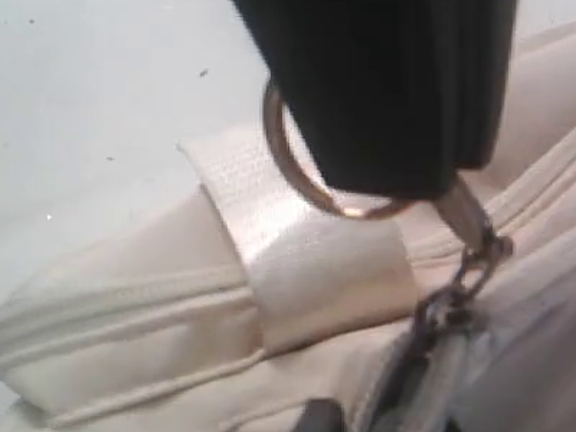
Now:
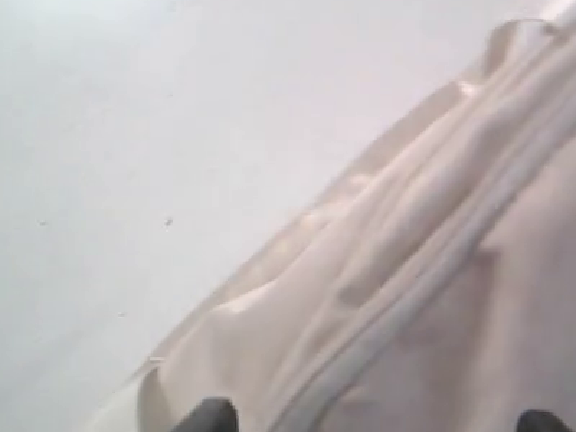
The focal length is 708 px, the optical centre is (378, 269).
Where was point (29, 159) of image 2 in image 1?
out of view
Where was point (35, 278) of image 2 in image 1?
out of view
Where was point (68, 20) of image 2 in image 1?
out of view
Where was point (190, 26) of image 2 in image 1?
out of view
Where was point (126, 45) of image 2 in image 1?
out of view
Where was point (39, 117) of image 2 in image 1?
out of view
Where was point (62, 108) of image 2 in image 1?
out of view
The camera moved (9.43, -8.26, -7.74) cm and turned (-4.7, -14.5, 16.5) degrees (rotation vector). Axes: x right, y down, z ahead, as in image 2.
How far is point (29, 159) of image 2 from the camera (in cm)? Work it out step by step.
Same point in image 1: out of view, so can't triangulate
Estimated depth ≈ 47.3 cm
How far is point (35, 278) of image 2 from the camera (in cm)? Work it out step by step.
Same point in image 1: out of view, so can't triangulate
Estimated depth ≈ 44.5 cm
